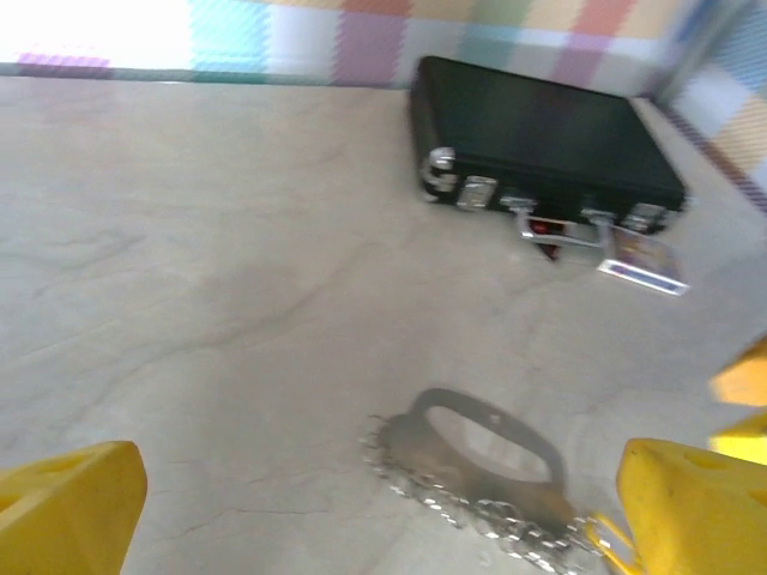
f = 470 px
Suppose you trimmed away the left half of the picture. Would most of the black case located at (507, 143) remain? Yes
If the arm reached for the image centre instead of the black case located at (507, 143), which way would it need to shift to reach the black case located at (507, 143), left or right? Right
